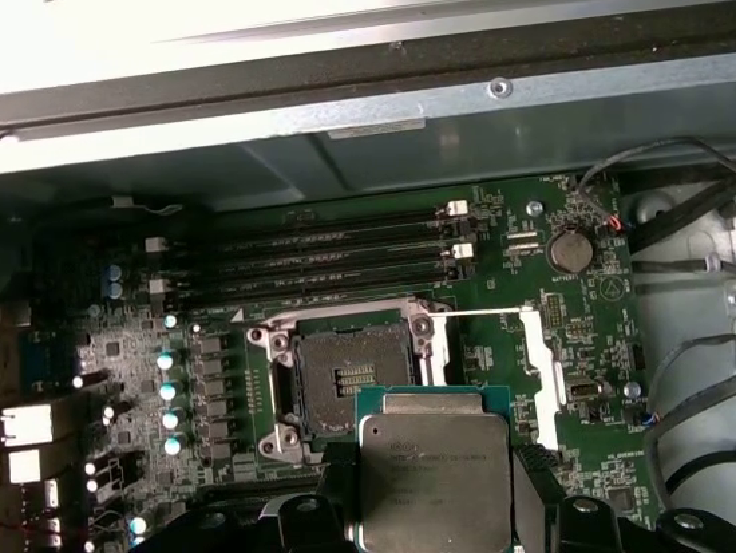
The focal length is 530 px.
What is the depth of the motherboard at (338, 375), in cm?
26.5
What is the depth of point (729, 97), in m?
0.167
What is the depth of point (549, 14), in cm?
29.9
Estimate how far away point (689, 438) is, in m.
0.265
